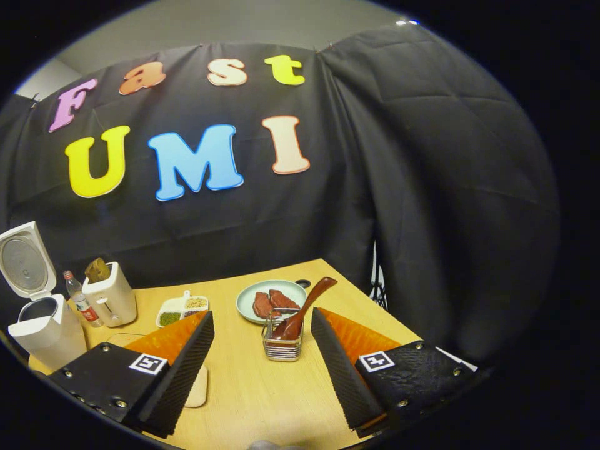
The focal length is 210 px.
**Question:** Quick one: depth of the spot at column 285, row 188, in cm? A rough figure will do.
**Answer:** 82 cm

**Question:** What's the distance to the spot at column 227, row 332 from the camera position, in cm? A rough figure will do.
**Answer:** 40 cm

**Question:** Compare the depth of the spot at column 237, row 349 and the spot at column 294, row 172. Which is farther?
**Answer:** The spot at column 294, row 172

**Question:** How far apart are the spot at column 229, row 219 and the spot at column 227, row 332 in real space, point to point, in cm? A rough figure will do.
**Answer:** 48 cm

